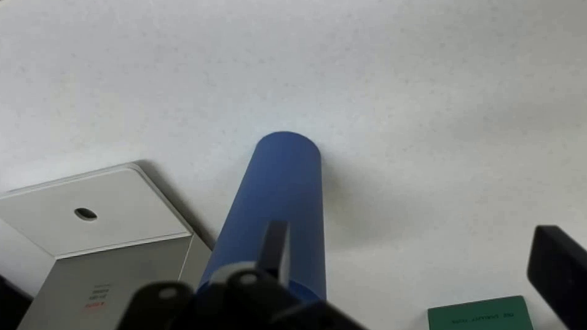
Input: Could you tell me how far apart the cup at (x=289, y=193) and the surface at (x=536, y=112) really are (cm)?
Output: 20.2 centimetres
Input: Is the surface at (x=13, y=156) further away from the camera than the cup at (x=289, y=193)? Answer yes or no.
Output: yes
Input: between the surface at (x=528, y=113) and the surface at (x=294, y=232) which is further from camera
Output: the surface at (x=528, y=113)
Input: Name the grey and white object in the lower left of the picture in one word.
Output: Box
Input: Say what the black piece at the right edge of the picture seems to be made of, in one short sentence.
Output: It seems to be made of black plastic or rubber.
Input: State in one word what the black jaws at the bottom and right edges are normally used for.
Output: Gripping
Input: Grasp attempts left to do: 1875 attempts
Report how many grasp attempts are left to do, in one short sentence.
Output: There are 1875 grasp attempts left to do.
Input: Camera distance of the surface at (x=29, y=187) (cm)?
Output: 44.7 centimetres
